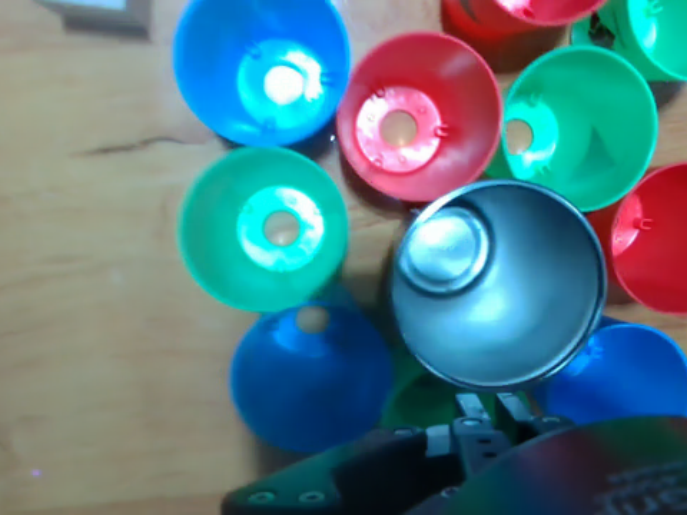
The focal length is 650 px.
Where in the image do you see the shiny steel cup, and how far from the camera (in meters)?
(497,286), 0.377 meters

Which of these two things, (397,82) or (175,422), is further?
(175,422)

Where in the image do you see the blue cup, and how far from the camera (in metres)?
[307,375], 0.382 metres

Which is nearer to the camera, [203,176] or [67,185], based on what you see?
[203,176]

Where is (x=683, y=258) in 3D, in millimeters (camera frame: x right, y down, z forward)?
(192, 0, 357)

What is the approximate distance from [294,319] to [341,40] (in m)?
0.171

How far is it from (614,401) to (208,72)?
29.5 cm

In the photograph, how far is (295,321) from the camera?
0.397m

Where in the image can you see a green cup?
(407, 404)

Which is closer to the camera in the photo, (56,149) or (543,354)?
(543,354)

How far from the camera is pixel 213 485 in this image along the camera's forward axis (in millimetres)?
413

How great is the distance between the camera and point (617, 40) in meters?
0.316

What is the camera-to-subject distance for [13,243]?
387 millimetres

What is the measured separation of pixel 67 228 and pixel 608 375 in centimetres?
33.7

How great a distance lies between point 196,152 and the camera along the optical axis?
38.4 centimetres

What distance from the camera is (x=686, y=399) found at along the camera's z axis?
322mm

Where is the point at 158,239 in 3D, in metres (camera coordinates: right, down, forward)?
(-0.109, -0.011, 0.390)

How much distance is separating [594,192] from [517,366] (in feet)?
0.333

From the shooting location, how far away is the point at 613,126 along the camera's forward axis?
33.4cm

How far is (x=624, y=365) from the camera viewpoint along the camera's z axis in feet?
1.251
